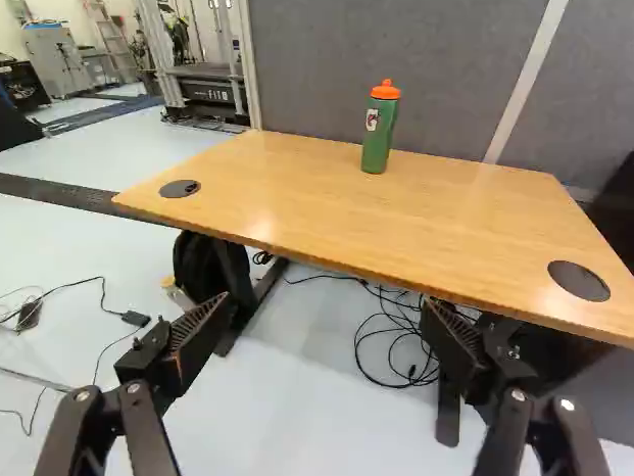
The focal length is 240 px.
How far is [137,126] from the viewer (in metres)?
3.257

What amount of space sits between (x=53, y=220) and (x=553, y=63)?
8.737ft

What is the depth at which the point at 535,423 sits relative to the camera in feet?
0.305

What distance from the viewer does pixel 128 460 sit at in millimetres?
711

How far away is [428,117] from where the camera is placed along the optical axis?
78.6 cm

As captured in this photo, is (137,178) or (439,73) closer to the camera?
(439,73)

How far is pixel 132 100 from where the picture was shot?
4.297m

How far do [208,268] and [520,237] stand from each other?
3.151 feet

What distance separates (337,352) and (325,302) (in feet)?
0.821

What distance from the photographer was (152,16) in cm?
262.3

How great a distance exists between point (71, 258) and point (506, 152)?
6.980 ft

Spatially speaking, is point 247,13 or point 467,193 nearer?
point 467,193

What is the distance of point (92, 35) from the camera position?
4.619m

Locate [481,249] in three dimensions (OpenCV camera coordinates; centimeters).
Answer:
(31.1, 2.2, 44.7)

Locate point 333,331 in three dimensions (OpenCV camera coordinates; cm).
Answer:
(7.2, 40.9, 104.6)

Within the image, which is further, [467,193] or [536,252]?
[467,193]

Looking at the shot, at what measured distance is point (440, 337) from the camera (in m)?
0.147

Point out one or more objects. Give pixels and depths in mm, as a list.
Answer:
- orange cap [385,91]: 573 mm
- desk [296,207]: 550 mm
- green bottle [379,148]: 646 mm
- small white label [373,119]: 609 mm
- dark platform [184,87]: 2894 mm
